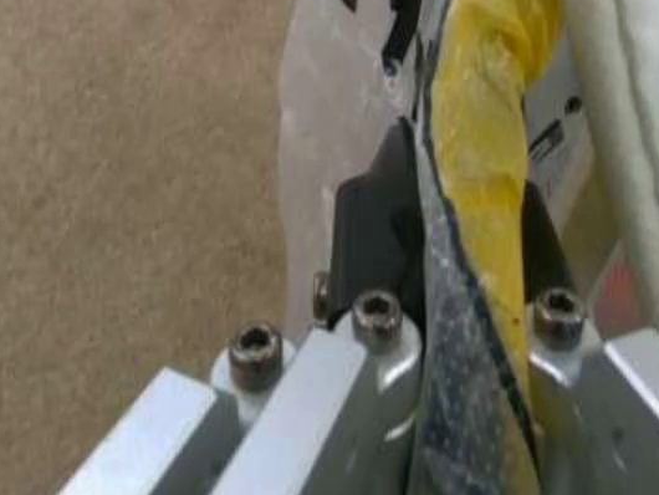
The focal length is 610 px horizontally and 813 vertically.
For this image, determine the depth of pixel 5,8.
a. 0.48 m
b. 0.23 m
a
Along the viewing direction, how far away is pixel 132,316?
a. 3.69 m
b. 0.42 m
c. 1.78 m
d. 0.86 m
b
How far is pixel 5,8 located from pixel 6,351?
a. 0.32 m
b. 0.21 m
b
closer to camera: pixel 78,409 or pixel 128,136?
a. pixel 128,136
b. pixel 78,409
b
